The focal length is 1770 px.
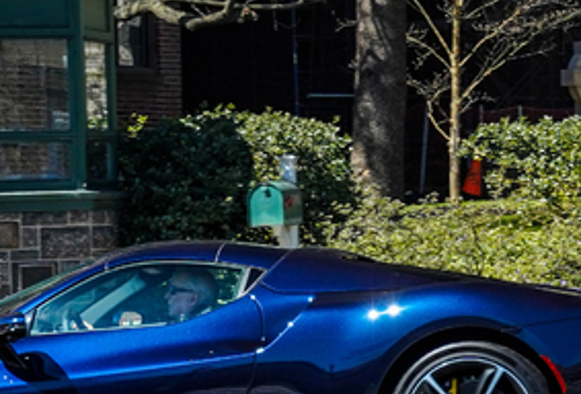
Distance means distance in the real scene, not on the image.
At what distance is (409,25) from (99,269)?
85.4ft

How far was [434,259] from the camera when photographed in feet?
45.5

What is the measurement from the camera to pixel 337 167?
14.6 m

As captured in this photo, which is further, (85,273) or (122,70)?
(122,70)

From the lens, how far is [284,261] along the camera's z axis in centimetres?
798

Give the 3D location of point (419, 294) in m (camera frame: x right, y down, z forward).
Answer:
(0.56, 0.42, 7.81)

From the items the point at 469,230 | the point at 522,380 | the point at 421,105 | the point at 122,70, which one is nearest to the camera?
the point at 522,380

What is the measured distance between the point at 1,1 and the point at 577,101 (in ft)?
60.6

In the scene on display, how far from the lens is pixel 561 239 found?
14.1 metres

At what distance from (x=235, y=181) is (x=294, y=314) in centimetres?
593

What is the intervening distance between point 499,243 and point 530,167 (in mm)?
662

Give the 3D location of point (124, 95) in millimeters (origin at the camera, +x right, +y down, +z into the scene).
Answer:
(-2303, -1408, 24469)

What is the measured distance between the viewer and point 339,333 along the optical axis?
7720 mm

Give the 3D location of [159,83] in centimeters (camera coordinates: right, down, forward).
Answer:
(-188, -163, 2528)

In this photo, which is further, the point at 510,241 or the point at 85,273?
the point at 510,241

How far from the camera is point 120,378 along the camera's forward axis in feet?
25.1

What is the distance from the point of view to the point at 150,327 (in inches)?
307

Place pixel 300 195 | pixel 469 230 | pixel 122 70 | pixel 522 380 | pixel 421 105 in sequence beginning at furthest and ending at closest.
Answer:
pixel 421 105 > pixel 122 70 > pixel 469 230 > pixel 300 195 > pixel 522 380

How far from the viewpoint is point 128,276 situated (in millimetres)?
7989

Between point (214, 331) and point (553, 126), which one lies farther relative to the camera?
point (553, 126)

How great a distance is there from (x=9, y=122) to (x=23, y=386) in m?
5.19

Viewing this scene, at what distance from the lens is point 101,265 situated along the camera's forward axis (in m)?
7.99

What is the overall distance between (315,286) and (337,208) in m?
6.64
